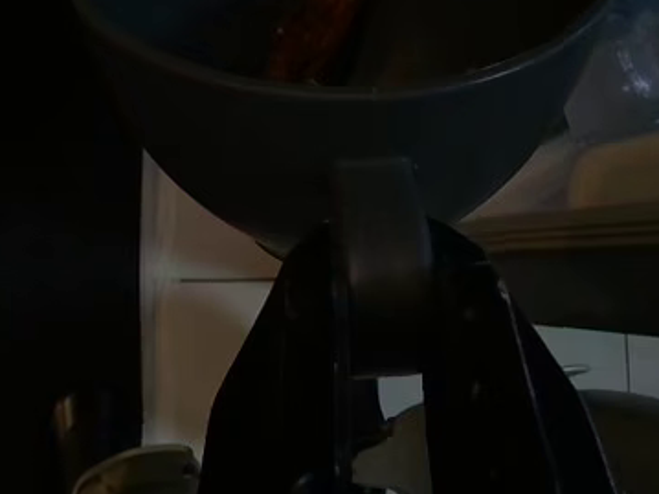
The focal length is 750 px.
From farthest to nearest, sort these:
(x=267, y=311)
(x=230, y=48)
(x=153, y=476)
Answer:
(x=153, y=476), (x=230, y=48), (x=267, y=311)

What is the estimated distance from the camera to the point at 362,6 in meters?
0.200

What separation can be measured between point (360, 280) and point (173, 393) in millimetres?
588

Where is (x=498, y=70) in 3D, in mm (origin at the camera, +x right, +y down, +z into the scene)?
(26, -27, 113)

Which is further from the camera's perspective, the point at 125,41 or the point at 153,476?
the point at 153,476

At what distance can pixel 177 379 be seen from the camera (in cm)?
65.4

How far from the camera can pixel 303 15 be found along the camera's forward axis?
196mm

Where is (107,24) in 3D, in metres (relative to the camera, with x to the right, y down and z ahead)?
(-0.037, -0.037, 0.121)

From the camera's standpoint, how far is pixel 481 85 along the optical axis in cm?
11.2

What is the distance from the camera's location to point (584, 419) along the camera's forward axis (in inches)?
2.93

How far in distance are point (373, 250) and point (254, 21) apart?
0.131 m

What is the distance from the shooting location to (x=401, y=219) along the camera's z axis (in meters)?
0.100

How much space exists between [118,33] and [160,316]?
550 mm

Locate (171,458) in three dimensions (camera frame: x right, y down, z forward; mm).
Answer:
(-68, 90, 331)

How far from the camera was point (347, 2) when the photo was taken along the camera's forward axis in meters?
0.192

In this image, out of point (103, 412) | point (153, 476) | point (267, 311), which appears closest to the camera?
point (267, 311)

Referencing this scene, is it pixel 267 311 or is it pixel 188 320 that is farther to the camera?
pixel 188 320

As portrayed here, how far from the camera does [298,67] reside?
0.628 feet

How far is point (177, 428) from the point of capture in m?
0.650

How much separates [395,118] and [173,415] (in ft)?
1.905

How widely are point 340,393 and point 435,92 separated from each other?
5.1 cm

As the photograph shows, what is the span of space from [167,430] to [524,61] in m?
0.585

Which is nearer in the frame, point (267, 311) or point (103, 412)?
point (267, 311)
